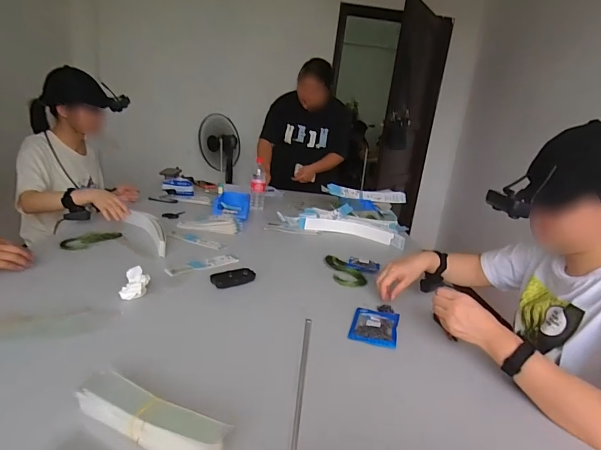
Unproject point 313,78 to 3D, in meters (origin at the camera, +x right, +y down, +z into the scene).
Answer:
(0.066, -0.753, 1.922)

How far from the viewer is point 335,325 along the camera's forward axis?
0.810 meters

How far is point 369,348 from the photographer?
751mm

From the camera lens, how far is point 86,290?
856 mm

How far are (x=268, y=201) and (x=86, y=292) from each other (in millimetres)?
1086

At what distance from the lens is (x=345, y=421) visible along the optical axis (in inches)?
24.30

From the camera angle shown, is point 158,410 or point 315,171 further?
point 315,171

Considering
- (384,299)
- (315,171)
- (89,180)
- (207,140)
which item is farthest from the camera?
(207,140)

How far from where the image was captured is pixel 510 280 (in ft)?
3.156

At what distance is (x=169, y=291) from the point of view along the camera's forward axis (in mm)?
841

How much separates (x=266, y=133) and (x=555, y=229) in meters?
1.638

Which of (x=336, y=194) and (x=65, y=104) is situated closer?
(x=65, y=104)

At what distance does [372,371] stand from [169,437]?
1.257 ft

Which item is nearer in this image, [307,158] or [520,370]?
[520,370]

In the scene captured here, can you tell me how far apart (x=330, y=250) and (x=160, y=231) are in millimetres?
513

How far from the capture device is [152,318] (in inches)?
27.97

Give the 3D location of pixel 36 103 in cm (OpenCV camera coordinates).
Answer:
(-86.4, -40.0, 122.4)

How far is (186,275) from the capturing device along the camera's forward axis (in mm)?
920

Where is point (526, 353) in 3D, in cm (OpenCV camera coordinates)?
(38.2, 21.7, 63.1)

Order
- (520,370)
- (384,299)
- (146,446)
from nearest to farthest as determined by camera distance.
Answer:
(146,446) → (520,370) → (384,299)

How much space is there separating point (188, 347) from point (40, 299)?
422 mm

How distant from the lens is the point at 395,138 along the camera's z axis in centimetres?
247.0

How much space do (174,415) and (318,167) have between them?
5.428 feet
